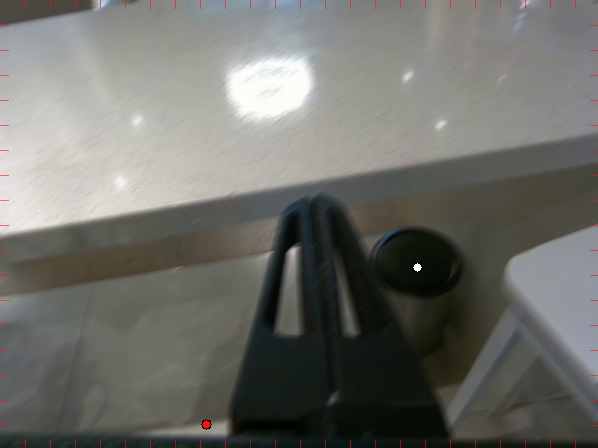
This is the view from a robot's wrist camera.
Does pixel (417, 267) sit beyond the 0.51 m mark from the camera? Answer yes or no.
yes
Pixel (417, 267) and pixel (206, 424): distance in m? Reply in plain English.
0.646 m or so.
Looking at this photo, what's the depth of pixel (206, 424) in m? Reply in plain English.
Maybe 0.988 m.
